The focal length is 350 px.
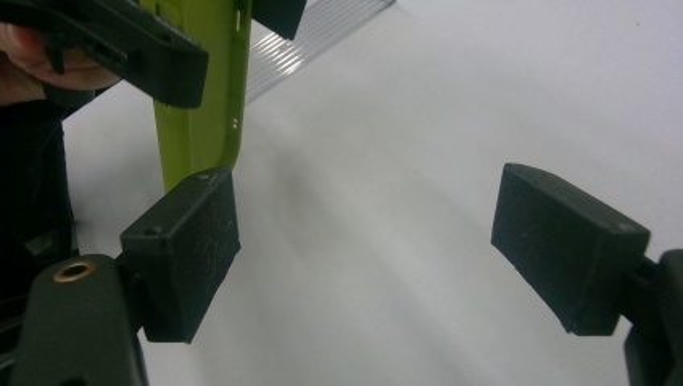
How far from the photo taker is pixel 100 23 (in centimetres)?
10.4

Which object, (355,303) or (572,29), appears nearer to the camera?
(355,303)

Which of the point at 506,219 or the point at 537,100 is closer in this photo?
the point at 506,219

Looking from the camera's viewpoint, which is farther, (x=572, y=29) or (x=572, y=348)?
(x=572, y=29)

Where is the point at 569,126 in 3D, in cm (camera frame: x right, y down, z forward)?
(14.9, -4.3, 22.7)

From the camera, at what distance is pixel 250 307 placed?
222 millimetres

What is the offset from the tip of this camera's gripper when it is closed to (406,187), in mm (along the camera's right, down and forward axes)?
(36, -10, 125)

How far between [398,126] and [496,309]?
0.149 m

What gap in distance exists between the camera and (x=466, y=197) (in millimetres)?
220

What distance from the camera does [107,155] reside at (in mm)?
375

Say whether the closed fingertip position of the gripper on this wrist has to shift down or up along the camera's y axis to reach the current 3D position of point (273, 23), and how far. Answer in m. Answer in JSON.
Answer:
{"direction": "up", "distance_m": 0.092}

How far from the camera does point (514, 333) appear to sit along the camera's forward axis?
6.72 inches

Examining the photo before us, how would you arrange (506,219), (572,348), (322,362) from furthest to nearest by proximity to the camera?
(322,362) → (572,348) → (506,219)

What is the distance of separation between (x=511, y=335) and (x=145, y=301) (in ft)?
0.544

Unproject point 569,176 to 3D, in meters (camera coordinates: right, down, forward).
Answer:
(0.136, -0.010, 0.208)

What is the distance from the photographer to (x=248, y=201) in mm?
274

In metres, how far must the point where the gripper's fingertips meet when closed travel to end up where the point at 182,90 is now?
0.072

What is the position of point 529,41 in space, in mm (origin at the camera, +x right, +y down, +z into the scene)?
(153, -123, 282)

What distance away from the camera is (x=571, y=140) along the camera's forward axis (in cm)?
22.0

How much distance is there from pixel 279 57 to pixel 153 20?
293 mm

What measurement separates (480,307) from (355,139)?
15.3cm

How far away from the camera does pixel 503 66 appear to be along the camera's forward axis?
0.275 meters

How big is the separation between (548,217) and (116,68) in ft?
0.432

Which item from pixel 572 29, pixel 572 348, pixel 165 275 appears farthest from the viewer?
pixel 572 29

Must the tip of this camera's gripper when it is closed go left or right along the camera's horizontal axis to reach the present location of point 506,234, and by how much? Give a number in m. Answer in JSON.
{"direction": "right", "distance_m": 0.037}

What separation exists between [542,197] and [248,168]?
0.816 ft

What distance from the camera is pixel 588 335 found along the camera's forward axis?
0.245 feet
